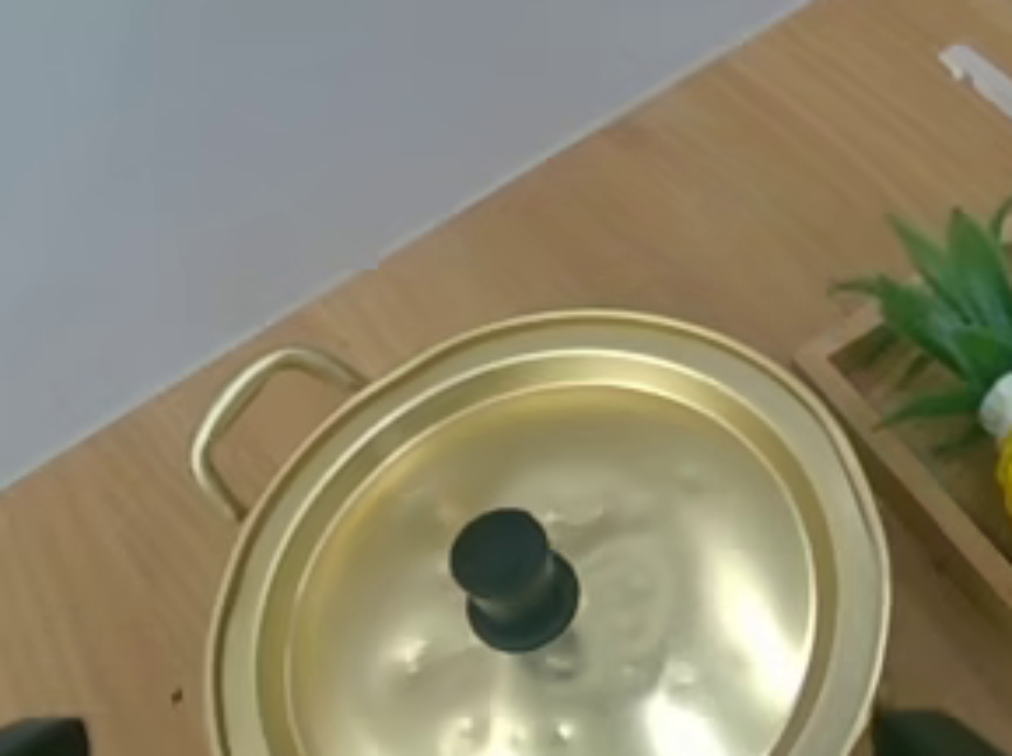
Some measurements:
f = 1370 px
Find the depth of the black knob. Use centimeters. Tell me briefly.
Approximately 30 centimetres.
